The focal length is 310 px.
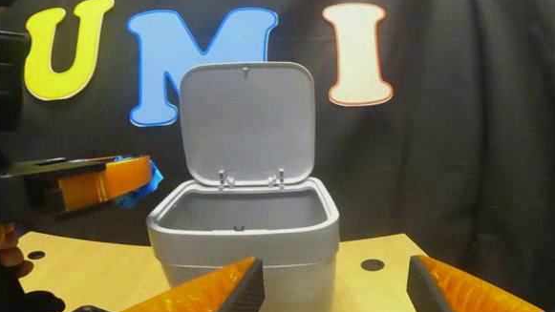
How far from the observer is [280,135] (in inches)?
18.18

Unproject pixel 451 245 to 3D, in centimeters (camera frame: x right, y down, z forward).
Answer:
(51.2, 32.5, 78.5)

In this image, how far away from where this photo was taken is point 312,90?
43.7 cm

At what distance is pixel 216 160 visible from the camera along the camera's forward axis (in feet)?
1.543

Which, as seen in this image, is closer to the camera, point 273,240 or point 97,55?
point 273,240

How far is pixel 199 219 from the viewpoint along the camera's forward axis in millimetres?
464

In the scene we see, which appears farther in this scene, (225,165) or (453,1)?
(453,1)

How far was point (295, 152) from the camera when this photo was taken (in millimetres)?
471

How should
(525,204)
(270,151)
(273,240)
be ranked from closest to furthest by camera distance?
(273,240), (270,151), (525,204)

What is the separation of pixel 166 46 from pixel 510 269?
3.691ft

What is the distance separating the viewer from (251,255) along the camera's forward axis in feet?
0.936

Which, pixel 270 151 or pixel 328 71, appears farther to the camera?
pixel 328 71

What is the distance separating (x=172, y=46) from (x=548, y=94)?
90.8 centimetres

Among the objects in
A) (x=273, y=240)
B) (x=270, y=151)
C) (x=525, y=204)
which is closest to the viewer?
(x=273, y=240)

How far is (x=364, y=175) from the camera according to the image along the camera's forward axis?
736 mm

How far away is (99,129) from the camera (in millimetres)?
658

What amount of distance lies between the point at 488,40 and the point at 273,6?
0.591 m

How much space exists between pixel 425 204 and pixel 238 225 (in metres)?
0.537

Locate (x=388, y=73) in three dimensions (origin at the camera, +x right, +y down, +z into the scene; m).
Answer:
(0.269, -0.230, 0.691)

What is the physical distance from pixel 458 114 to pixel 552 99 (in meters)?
0.271

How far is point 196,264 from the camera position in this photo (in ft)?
0.934

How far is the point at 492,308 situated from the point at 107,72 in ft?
2.630

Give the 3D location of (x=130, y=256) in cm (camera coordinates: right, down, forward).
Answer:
(-36.0, 27.0, 63.1)
